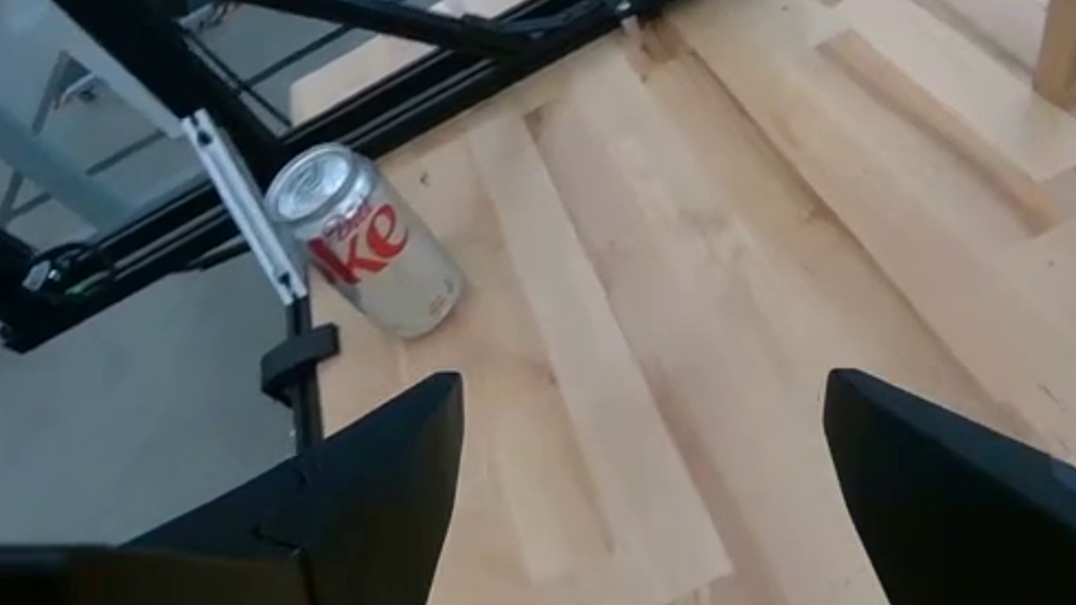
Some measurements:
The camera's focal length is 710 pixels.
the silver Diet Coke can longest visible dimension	5.0 inches
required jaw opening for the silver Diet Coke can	2.4 inches
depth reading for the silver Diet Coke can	15.6 inches
